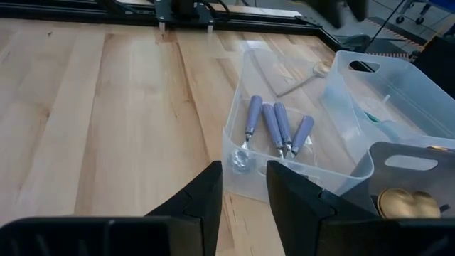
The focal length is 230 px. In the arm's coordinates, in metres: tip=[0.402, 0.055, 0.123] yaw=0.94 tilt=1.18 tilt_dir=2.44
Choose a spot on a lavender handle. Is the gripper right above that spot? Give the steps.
Lavender handle: pixel (257, 99)
Spot straight below the gripper: below the picture
Offset right in the picture ≈ 0.057 m
Offset up in the picture ≈ 0.227 m
Picture right, in the arm's axes = (cos(yaw), sin(yaw)) = (cos(0.94), sin(0.94)) = (0.590, 0.808)
Picture up, in the arm's axes = (-sin(yaw), cos(yaw)) = (-0.808, 0.590)
Move = offset right * picture right + offset up * picture up = 0.057 * (0.590, 0.808) + 0.227 * (-0.808, 0.590) = (-0.150, 0.180) m
Target = tip + move = (0.402, 0.055) + (-0.150, 0.180) = (0.252, 0.235) m
Length of the move = sqrt((-0.150)^2 + 0.180^2) = 0.234 m
Lined up (within 0.02 m)? 0.234 >= 0.02, so no
